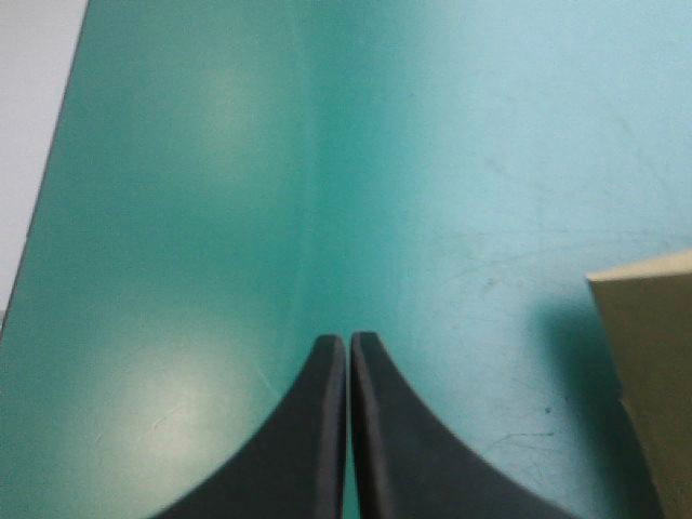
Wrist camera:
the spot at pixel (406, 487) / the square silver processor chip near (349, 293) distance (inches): no square silver processor chip visible
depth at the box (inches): 10
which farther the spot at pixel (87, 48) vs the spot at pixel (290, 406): spot at pixel (87, 48)
